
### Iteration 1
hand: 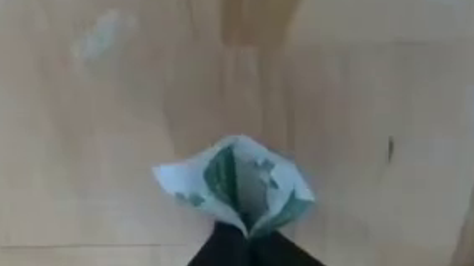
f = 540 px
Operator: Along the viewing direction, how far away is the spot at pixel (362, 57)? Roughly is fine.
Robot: It's 8 cm away.

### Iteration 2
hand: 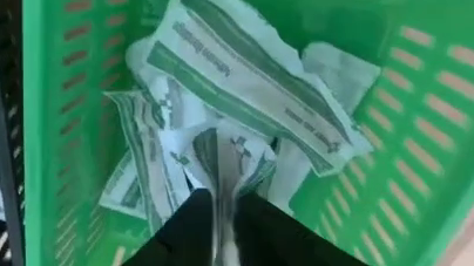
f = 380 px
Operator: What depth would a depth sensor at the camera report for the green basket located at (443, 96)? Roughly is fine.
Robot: The camera is 11 cm from the green basket located at (443, 96).
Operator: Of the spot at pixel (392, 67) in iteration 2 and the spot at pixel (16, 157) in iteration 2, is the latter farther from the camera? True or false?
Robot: false

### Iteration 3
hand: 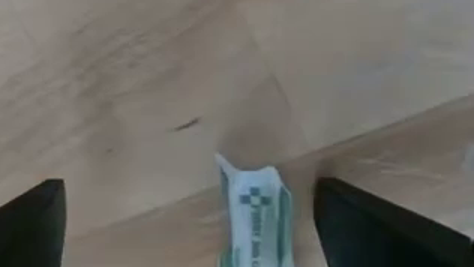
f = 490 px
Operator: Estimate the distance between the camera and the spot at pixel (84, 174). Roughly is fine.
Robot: The depth is 11 cm.
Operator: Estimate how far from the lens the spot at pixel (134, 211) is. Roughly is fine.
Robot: It's about 12 cm away.
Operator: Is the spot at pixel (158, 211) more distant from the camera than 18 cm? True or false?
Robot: false
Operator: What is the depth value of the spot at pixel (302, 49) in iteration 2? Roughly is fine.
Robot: The depth is 13 cm.
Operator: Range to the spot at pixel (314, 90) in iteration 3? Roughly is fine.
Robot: The spot at pixel (314, 90) in iteration 3 sits about 10 cm away.
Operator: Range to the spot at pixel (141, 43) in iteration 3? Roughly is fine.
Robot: About 10 cm.
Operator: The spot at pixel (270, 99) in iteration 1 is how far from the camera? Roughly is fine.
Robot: 9 cm or so.
